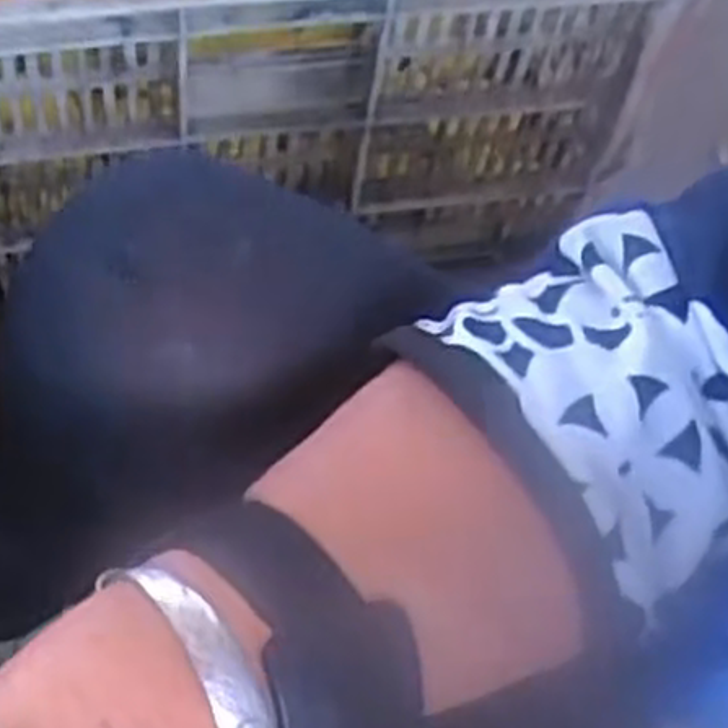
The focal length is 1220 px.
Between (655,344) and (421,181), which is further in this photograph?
(421,181)

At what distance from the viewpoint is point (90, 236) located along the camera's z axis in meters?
0.346

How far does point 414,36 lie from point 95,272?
1.247ft

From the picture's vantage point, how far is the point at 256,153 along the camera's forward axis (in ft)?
2.414

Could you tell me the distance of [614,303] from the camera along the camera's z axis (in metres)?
0.307

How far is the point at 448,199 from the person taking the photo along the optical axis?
0.782 metres

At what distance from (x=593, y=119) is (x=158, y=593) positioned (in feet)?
1.901

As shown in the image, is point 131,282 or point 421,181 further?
point 421,181

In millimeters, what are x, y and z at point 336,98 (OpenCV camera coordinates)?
(-17, -151, 698)

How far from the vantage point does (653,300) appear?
0.996 feet

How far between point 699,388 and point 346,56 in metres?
0.420

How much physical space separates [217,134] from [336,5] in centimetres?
11.5

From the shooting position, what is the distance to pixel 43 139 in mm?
672

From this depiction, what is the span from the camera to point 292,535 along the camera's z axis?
0.866ft

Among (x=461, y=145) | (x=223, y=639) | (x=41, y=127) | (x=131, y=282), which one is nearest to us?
(x=223, y=639)

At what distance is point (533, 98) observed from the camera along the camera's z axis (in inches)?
28.52

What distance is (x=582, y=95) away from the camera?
2.404 feet

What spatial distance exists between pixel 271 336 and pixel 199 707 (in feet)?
0.383

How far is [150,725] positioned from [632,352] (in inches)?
5.61

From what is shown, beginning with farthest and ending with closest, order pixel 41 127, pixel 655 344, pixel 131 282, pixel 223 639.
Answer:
pixel 41 127, pixel 131 282, pixel 655 344, pixel 223 639

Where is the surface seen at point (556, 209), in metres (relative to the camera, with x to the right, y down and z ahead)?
(0.125, -0.101, 0.818)

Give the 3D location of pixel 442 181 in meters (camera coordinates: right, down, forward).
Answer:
(0.049, -0.117, 0.794)

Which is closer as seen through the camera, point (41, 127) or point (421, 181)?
point (41, 127)
